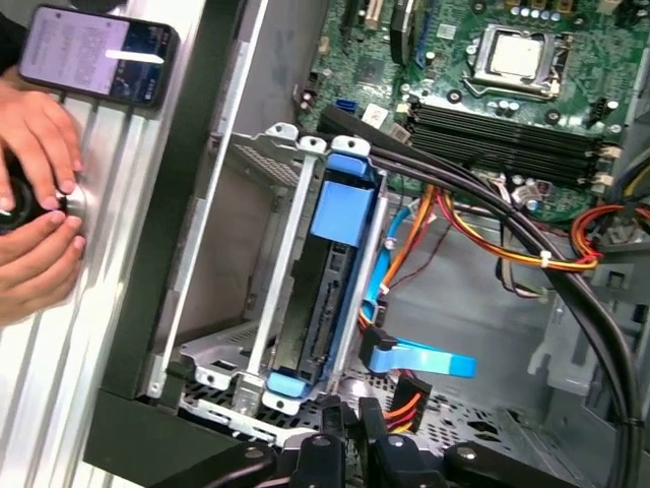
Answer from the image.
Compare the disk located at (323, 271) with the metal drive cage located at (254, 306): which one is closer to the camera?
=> The disk.
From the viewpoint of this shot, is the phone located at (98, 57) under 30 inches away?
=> Yes.
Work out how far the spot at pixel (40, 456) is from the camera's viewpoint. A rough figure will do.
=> 38 centimeters.
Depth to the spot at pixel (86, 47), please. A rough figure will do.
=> 39 centimeters.
